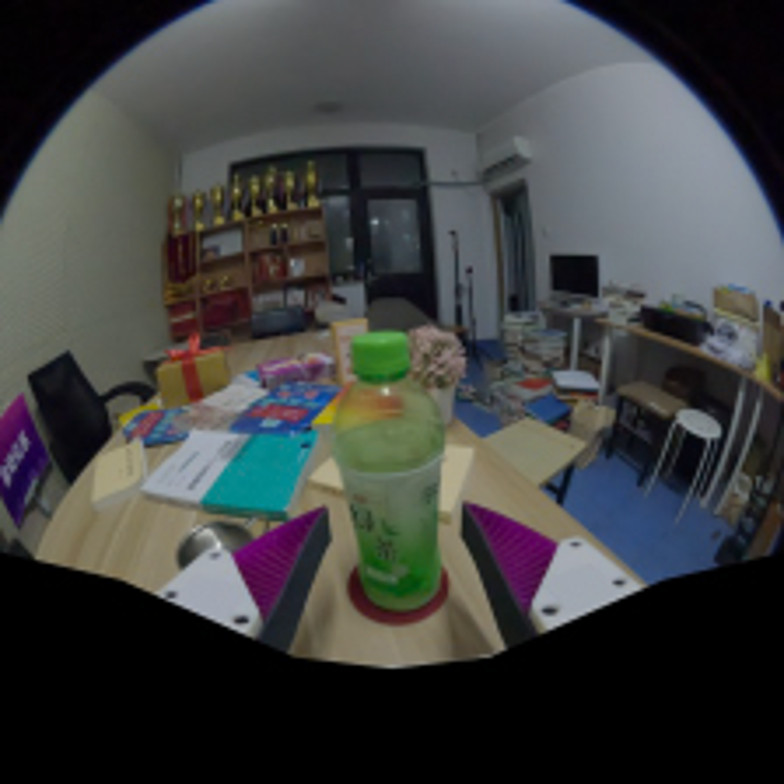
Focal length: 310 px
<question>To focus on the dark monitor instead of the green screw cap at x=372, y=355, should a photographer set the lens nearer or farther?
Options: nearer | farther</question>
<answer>farther</answer>
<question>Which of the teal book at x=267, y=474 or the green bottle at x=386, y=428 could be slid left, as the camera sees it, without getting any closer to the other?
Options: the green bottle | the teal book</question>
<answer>the teal book</answer>
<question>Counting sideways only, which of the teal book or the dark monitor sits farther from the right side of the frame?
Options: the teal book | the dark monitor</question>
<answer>the teal book</answer>
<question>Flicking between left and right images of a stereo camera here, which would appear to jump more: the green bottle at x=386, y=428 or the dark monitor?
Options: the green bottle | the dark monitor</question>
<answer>the green bottle</answer>
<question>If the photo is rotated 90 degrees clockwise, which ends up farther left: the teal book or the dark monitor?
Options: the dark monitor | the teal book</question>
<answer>the teal book</answer>
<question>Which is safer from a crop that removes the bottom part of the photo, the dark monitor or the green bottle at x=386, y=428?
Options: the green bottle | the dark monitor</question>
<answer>the dark monitor</answer>
